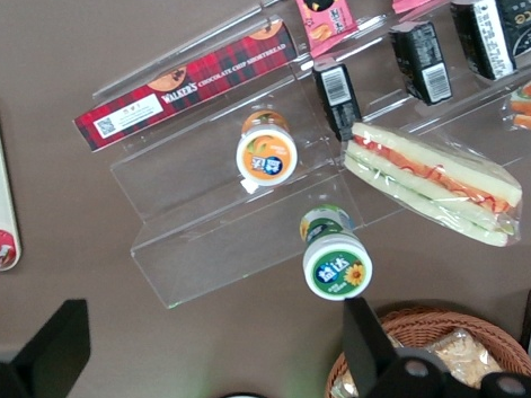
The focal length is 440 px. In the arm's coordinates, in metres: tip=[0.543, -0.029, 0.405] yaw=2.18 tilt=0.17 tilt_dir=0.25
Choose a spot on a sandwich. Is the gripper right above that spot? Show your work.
Sandwich: pixel (453, 186)
Where the gripper would land: (253, 133)
Error right in the picture ≈ 0.157 m
Error up in the picture ≈ -0.029 m
Picture right, in the arm's axes = (cos(yaw), sin(yaw)) = (cos(2.18), sin(2.18)) = (-0.572, 0.820)
Picture up, in the arm's axes = (-sin(yaw), cos(yaw)) = (-0.820, -0.572)
Move = error right × picture right + error up × picture up = 0.157 × (-0.572, 0.820) + (-0.029) × (-0.820, -0.572) = (-0.066, 0.145) m
Goal = tip + move = (0.543, -0.029) + (-0.066, 0.145) = (0.477, 0.116) m
Distance to move = √((-0.066)² + 0.145²) = 0.159 m
Lined up (within 0.02 m)? 0.159 ≥ 0.02, so no
